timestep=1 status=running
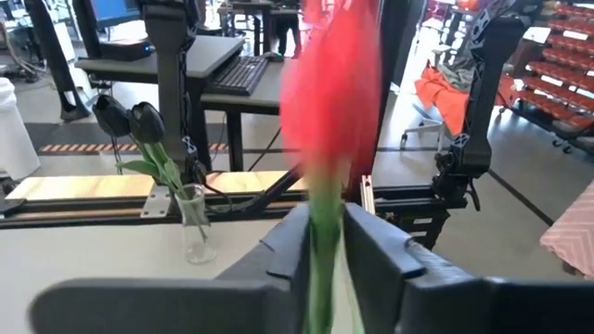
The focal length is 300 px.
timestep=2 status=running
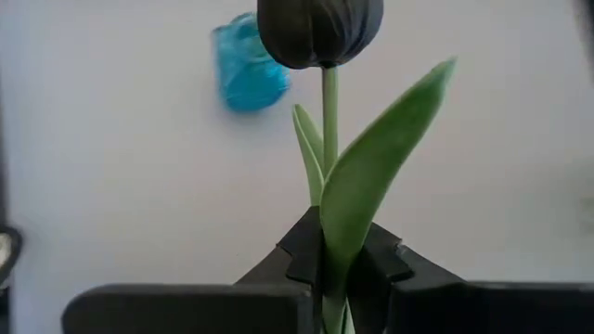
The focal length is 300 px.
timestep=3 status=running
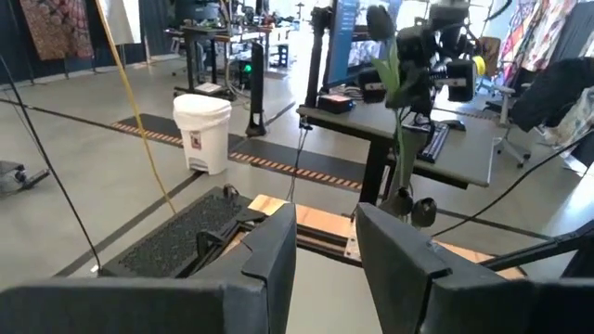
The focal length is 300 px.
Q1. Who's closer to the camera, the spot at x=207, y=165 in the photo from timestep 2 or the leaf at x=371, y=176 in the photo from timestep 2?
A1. That's the leaf at x=371, y=176 in the photo from timestep 2.

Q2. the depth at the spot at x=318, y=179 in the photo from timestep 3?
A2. The spot at x=318, y=179 in the photo from timestep 3 sits about 105.4 inches away.

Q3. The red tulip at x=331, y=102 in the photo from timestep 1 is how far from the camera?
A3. Maybe 3.5 inches.

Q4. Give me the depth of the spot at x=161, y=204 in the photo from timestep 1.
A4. About 24.7 inches from the camera.

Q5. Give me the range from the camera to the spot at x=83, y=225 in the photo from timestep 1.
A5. Close to 22.8 inches.

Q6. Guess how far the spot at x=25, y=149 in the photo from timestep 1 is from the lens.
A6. I'd say 78.3 inches.

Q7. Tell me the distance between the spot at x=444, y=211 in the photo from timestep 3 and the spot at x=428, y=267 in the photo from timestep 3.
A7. That's roughly 103.4 inches.

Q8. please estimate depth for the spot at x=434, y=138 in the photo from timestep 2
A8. That's 16.9 inches.

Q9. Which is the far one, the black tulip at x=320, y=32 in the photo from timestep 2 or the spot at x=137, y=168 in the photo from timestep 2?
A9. The spot at x=137, y=168 in the photo from timestep 2 is the more distant one.

